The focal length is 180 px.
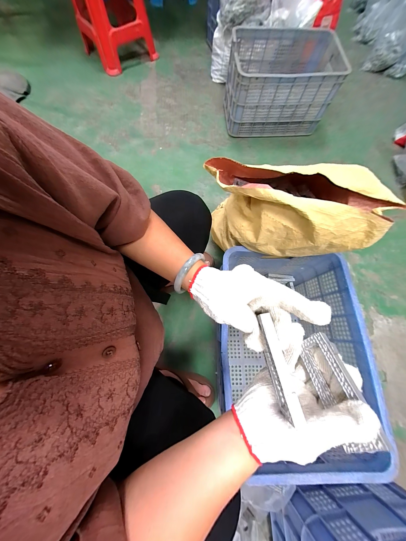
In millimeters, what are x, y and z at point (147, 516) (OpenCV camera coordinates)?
(-56, 248, 181)

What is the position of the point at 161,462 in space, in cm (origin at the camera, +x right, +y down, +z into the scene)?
(-4.9, 23.2, 21.6)

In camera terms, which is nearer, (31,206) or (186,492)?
(31,206)

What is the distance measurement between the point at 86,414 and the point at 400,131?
1.83 metres

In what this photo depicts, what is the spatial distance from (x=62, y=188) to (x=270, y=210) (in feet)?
1.22

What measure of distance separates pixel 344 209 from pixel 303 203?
0.222 ft

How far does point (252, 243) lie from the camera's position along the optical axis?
465 mm

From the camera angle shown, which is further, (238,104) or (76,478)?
(238,104)

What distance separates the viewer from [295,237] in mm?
404

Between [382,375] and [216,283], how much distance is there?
2.885 feet

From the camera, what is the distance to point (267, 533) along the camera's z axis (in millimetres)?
531

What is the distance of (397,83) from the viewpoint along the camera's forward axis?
1.30 m

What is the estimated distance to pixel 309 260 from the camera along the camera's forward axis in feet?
1.98

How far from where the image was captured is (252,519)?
529 millimetres

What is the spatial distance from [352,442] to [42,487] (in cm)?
26.3

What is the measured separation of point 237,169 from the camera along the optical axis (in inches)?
19.65

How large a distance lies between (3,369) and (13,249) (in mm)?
83

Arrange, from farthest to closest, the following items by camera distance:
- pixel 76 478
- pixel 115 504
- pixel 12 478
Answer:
pixel 115 504 → pixel 76 478 → pixel 12 478

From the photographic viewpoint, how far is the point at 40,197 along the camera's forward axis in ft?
0.41

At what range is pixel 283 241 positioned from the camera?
43.2 cm

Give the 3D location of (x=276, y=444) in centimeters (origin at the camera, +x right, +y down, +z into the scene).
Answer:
(8.1, 19.2, 19.7)

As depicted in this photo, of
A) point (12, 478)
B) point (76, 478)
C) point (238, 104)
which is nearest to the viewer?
point (12, 478)
